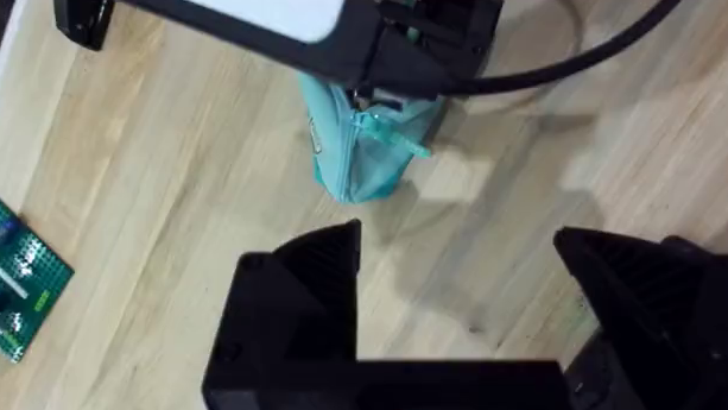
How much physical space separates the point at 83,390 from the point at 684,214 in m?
0.67

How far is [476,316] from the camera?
16.14 inches

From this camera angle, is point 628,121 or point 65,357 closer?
point 628,121

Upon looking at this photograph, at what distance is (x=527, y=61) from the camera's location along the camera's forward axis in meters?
0.38

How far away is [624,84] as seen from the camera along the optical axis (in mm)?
363

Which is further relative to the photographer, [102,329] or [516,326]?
[102,329]

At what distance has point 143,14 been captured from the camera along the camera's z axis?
1.508 ft

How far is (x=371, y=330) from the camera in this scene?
435 millimetres

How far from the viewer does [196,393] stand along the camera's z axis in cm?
49.1

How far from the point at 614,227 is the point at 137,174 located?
484 mm

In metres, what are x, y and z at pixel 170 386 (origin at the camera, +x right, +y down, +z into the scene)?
(-0.225, 0.211, 0.499)

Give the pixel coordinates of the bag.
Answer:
(359, 153)

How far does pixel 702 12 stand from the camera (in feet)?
1.14

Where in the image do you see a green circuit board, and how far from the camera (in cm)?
(11, 295), 53.6 cm

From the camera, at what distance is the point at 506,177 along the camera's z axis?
0.39 m

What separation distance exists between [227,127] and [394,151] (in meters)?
0.19

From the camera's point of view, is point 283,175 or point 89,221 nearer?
point 283,175

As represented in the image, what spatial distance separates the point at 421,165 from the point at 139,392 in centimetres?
42.5

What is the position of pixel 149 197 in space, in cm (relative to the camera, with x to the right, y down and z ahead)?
(-23.9, -0.8, 48.1)
